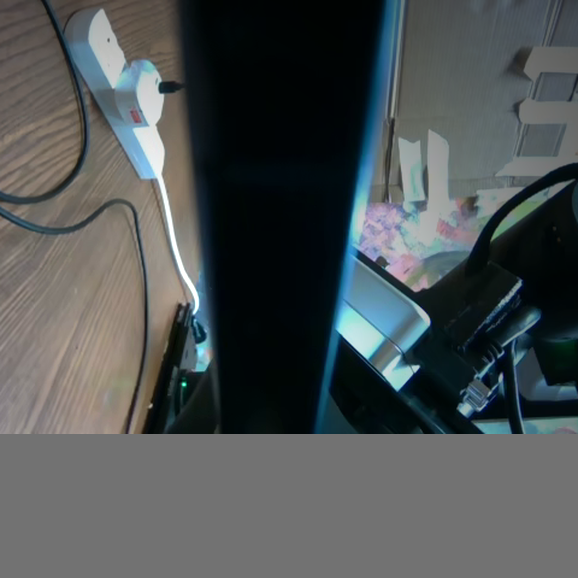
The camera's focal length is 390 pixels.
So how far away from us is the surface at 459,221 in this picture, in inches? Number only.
42.9

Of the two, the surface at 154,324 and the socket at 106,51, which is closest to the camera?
socket at 106,51

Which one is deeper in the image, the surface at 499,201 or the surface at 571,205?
surface at 499,201

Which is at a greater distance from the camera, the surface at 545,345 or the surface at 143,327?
surface at 143,327

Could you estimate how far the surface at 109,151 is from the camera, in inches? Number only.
16.1

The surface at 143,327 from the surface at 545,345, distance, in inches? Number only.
16.2

